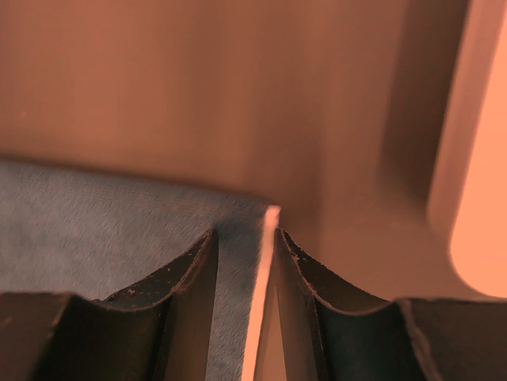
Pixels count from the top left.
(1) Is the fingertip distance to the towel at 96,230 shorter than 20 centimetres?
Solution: yes
